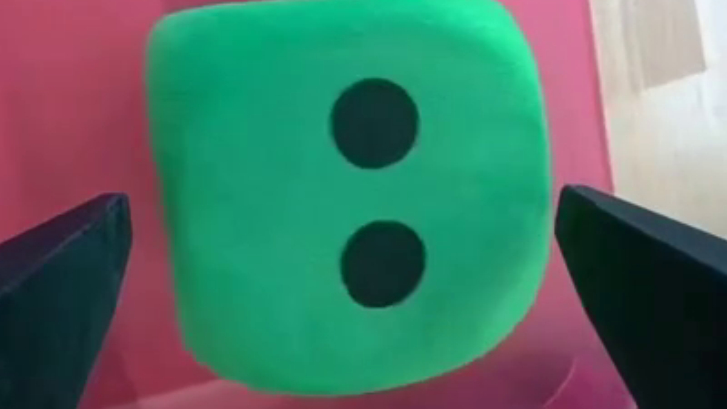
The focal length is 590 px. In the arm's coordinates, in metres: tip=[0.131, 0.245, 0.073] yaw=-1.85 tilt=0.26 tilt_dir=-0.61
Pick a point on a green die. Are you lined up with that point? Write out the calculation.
Green die: at (348, 104)
Where the gripper would land: (359, 222)
Gap right in the picture ≈ -0.002 m
Gap up in the picture ≈ 0.022 m
Picture right, in the arm's axes = (cos(yaw), sin(yaw)) = (cos(-1.85), sin(-1.85)) = (-0.276, -0.961)
Picture up, in the arm's axes = (-sin(yaw), cos(yaw)) = (0.961, -0.276)
Move = gap right · picture right + gap up · picture up = -0.002 · (-0.276, -0.961) + 0.022 · (0.961, -0.276) = (0.022, -0.004) m
Goal = tip + move = (0.131, 0.245) + (0.022, -0.004) = (0.153, 0.241) m
Length of the move = √(0.022² + (-0.004)²) = 0.022 m
Lined up (within 0.02 m)? 0.022 ≥ 0.02, so no
